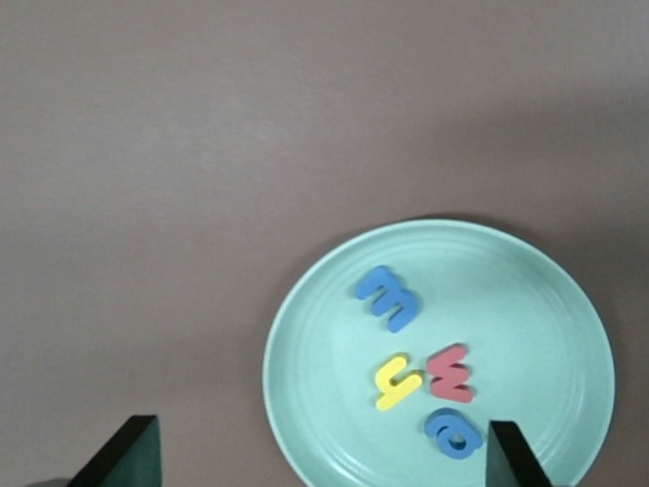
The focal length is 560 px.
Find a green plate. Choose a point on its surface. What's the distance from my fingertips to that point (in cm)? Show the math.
Where the fingertips would meet: pixel (324, 448), depth ≈ 16.4 cm
Green plate: pixel (527, 318), depth ≈ 32.5 cm
Ahead = object depth − fingertip depth = 32.5 − 16.4 = 16.1 cm
Right of the fingertips ≈ 10.9 cm
Down from the fingertips ≈ -1.5 cm
Straight-line distance = √(ahead² + right² + down²) = √(16.1² + 10.9² + (-1.5)²) = 19.5 cm
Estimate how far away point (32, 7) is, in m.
0.328
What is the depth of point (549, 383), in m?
0.330
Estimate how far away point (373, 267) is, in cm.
32.6
